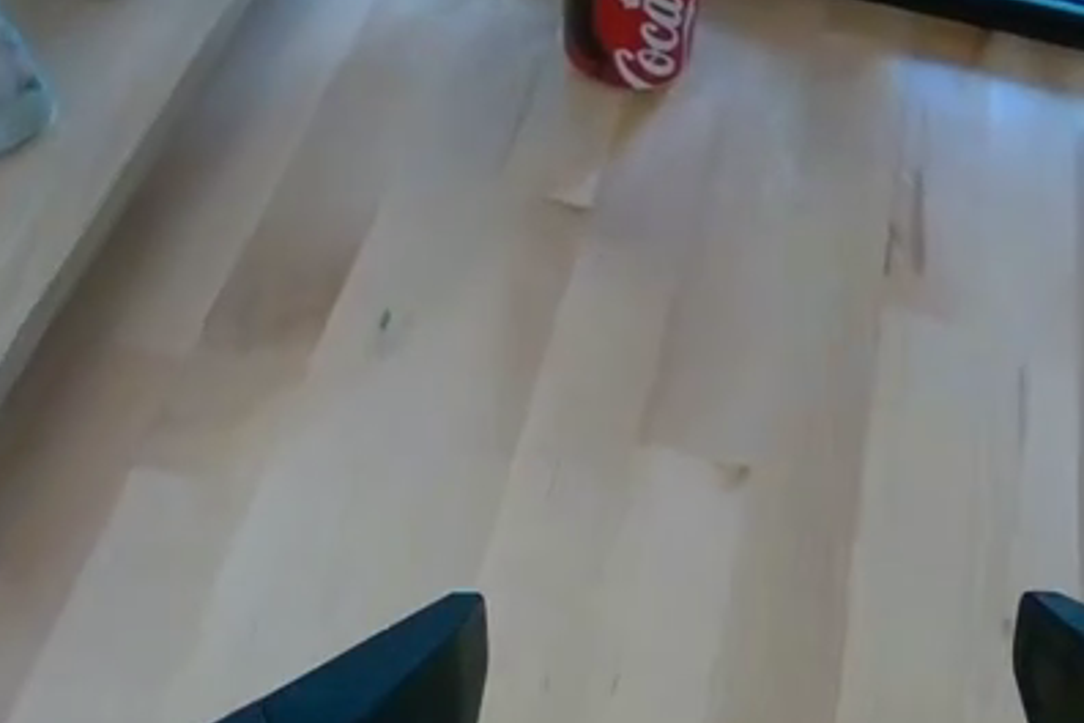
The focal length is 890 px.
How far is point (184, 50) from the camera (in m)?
0.373
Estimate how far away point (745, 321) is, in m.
0.394
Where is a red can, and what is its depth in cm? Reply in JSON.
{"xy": [647, 26], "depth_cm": 40.9}
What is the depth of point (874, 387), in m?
0.386
